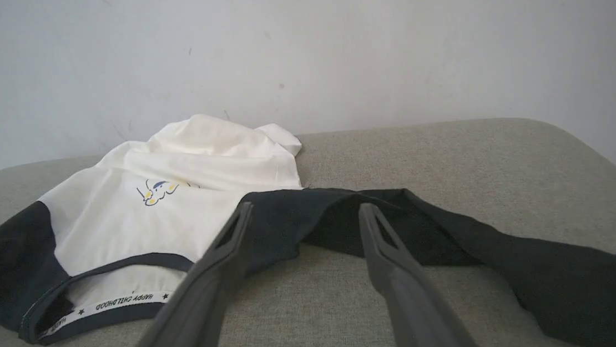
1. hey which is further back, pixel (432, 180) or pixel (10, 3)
Looks like pixel (10, 3).
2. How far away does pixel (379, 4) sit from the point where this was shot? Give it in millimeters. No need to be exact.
The depth is 430 mm.
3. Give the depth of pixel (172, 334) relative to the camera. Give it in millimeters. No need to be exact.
Depth: 60 mm.
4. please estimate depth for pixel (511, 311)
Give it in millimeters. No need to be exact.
Roughly 187 mm.
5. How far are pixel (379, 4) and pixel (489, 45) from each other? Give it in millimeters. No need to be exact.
They're about 199 mm apart.
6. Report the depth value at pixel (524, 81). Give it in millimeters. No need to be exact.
It's roughly 484 mm from the lens.
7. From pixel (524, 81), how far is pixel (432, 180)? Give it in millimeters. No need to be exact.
Roughly 352 mm.
